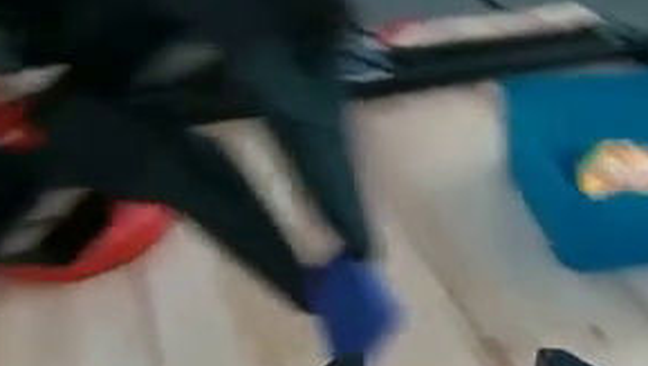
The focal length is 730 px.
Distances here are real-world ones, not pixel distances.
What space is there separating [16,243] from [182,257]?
0.301m

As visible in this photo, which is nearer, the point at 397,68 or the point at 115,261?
the point at 115,261

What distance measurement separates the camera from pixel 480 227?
54.0cm

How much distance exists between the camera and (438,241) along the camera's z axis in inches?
20.82

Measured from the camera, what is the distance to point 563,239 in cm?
48.3

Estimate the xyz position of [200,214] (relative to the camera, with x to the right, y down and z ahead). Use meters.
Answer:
(-0.031, 0.008, 0.190)

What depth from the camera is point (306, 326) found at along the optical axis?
1.501 feet

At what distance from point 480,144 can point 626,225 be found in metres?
0.206

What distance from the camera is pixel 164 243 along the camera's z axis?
21.50 inches

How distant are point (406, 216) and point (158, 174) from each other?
381mm

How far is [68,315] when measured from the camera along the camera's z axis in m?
0.482

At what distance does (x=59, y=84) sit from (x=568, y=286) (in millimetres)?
367

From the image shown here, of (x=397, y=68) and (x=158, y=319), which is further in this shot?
(x=397, y=68)

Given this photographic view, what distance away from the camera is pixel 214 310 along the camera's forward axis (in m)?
0.476

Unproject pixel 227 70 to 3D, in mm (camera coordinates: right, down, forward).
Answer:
(-23, -26, 184)

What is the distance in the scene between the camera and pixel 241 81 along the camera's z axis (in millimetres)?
183

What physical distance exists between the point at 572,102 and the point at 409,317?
0.861ft

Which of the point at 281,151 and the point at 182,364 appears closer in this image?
the point at 281,151

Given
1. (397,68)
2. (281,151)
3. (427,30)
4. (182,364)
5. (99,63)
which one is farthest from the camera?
(427,30)

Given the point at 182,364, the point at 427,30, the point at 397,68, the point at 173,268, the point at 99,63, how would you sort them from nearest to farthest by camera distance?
the point at 99,63 < the point at 182,364 < the point at 173,268 < the point at 397,68 < the point at 427,30

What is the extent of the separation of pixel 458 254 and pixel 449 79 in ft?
0.945

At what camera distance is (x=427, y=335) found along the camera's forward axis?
17.44 inches

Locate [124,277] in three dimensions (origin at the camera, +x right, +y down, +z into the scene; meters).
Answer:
(-0.136, 0.065, 0.514)
